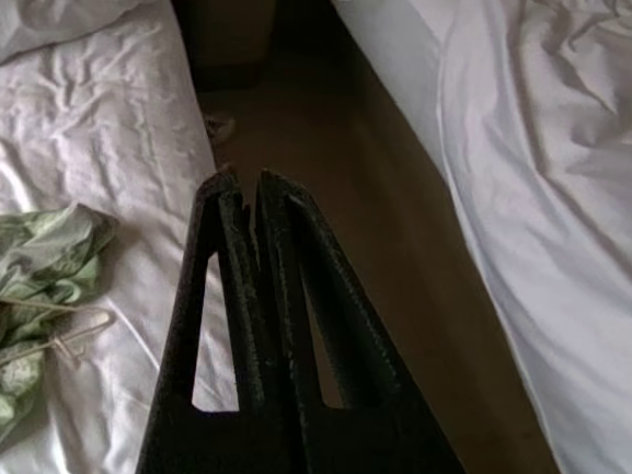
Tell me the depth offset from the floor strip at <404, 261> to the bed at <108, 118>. -0.79 m
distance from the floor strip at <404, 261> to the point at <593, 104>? 0.73 m
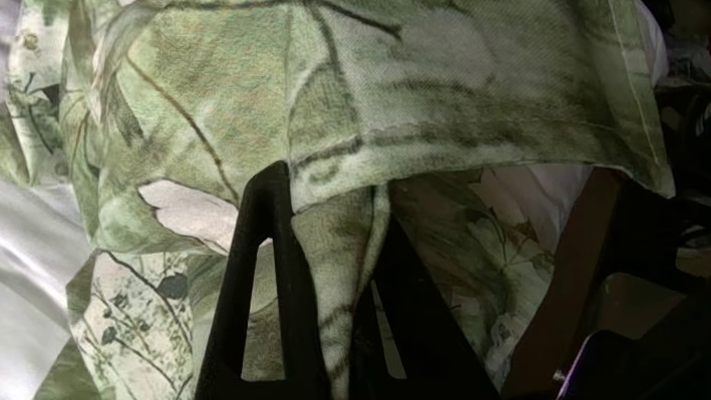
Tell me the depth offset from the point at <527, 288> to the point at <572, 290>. 0.07 m
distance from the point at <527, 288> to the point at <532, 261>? 0.02 m
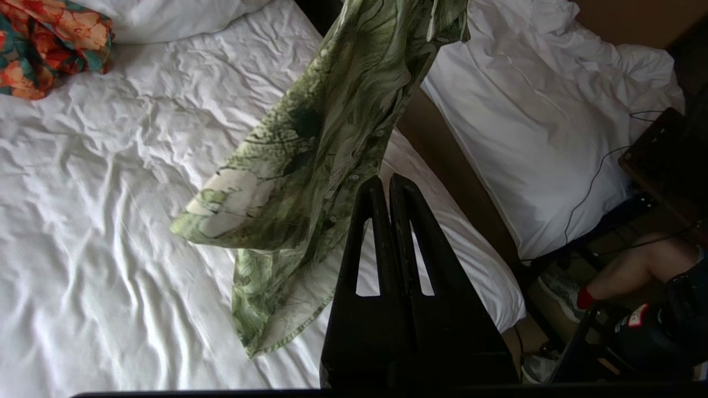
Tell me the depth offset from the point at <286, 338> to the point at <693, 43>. 1.00 m
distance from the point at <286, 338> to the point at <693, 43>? 2.19 m
